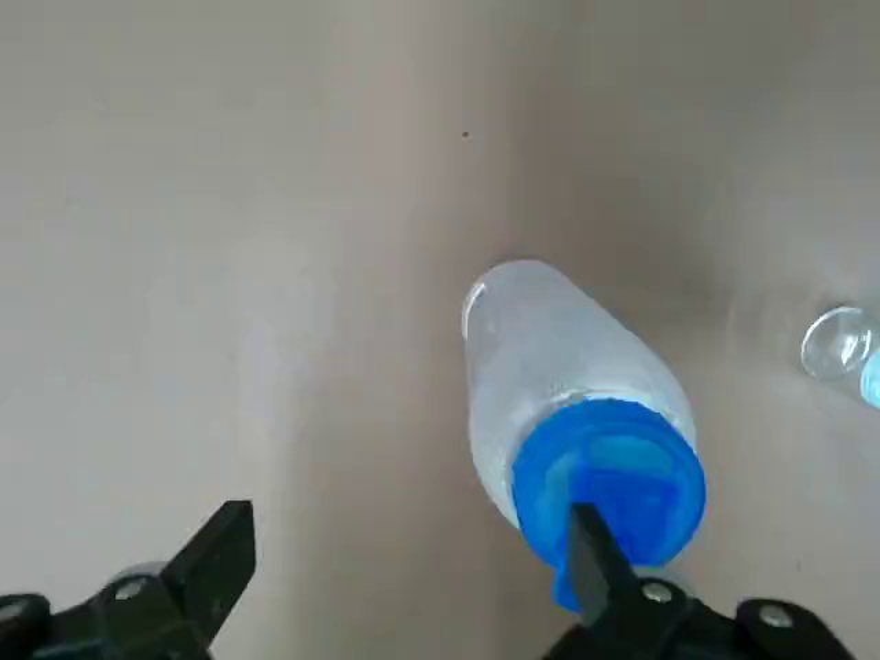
Q1. Could you estimate how far the blue-capped bottle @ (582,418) is from the gripper's fingertips in each direction? Please give signed x, y, z in mm, where the axes are x right, y up, z backward.
A1. [48, 27, 4]

